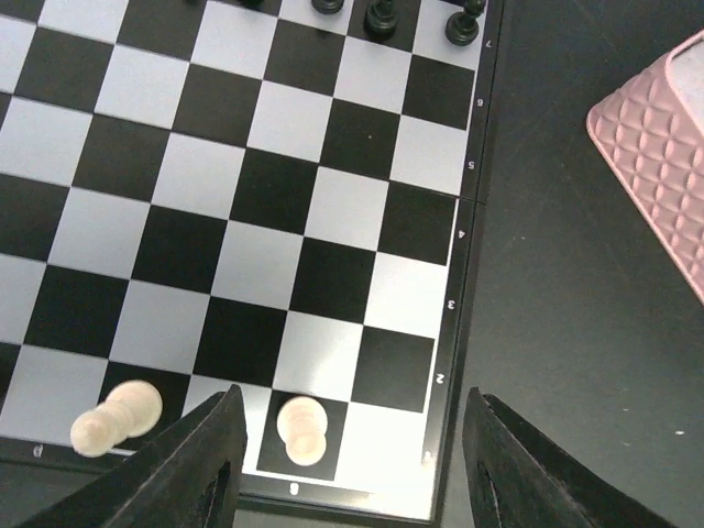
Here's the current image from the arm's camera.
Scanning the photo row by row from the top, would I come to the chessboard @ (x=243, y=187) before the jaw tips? Yes.
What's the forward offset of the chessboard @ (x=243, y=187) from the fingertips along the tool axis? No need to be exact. Around 0.10 m to go.
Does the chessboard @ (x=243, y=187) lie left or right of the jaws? Left!
